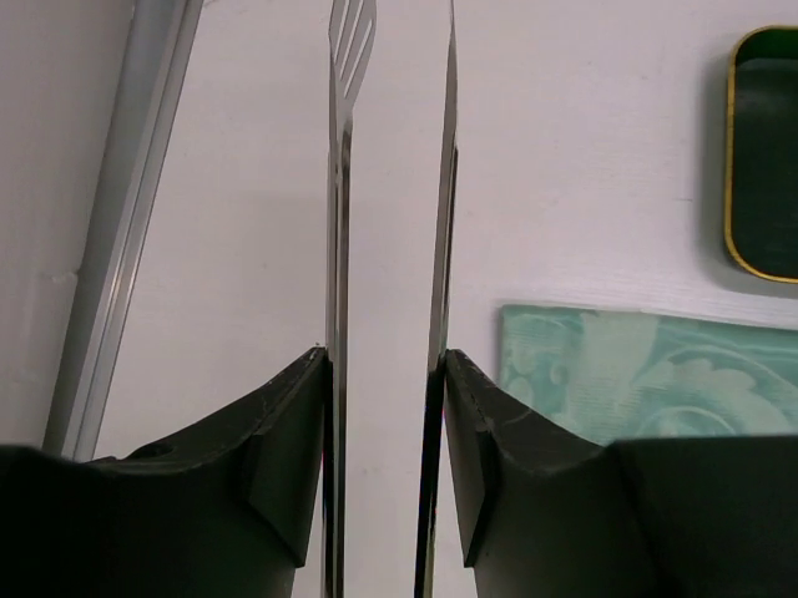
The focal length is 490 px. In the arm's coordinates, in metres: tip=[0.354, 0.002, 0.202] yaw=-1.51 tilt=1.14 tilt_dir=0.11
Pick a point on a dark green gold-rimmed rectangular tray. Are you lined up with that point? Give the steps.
Dark green gold-rimmed rectangular tray: pixel (761, 224)
Where the gripper would land if lowered straight down: (426, 398)
Error right in the picture ≈ 0.230 m
Error up in the picture ≈ 0.110 m
Picture right, in the arm's axes = (cos(yaw), sin(yaw)) = (cos(-1.51), sin(-1.51)) = (0.061, -0.998)
Picture up, in the arm's axes = (-sin(yaw), cos(yaw)) = (0.998, 0.061)
Move = error right × picture right + error up × picture up = 0.230 × (0.061, -0.998) + 0.110 × (0.998, 0.061) = (0.124, -0.223) m
Goal = tip + move = (0.354, 0.002) + (0.124, -0.223) = (0.478, -0.221) m
Distance to move = √(0.124² + (-0.223)²) = 0.255 m
Lined up (within 0.02 m)? 0.255 ≥ 0.02, so no
